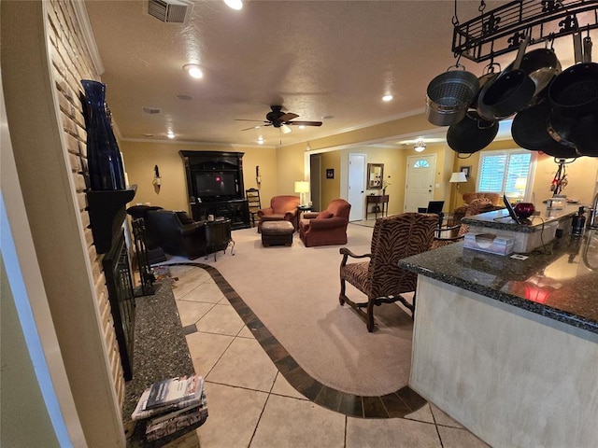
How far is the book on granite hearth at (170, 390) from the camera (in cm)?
128.0
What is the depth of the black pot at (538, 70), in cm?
129.7
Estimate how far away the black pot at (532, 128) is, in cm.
147.2
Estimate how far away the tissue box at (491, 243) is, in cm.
162.3
